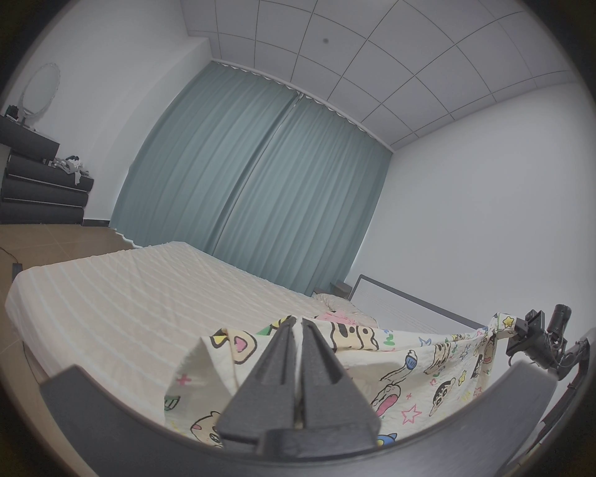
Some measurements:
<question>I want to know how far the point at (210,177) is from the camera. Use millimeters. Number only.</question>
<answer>1654</answer>
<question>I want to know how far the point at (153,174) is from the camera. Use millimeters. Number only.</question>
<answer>1472</answer>
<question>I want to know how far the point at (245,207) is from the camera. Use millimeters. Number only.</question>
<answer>1773</answer>
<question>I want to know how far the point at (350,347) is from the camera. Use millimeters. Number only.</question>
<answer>82</answer>
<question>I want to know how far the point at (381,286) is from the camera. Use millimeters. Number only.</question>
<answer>1475</answer>
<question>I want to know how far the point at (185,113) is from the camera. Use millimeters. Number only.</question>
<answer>1509</answer>
